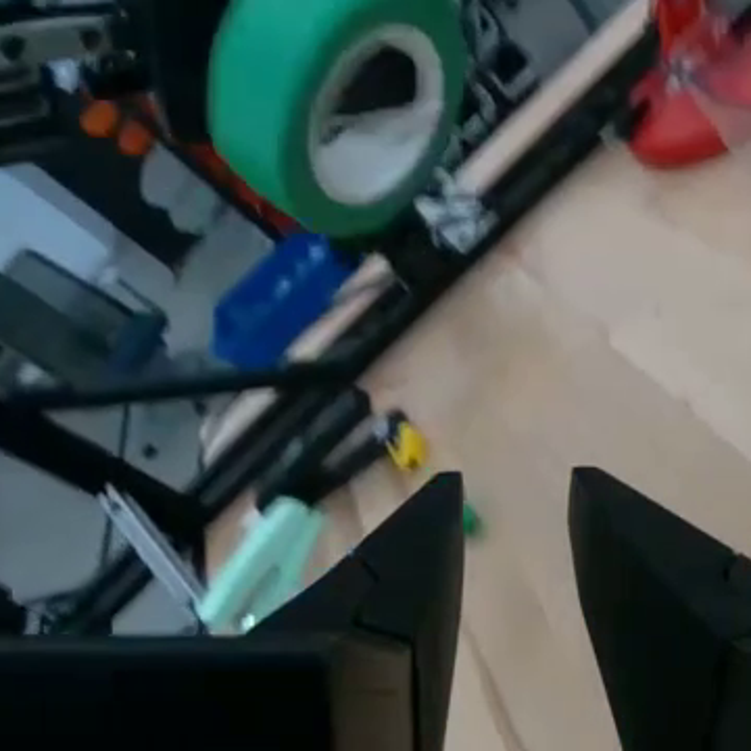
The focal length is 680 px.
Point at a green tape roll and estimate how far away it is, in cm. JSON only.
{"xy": [336, 167], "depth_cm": 16.1}
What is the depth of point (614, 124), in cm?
58.3
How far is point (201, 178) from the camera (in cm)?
252.8
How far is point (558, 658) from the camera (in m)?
0.37
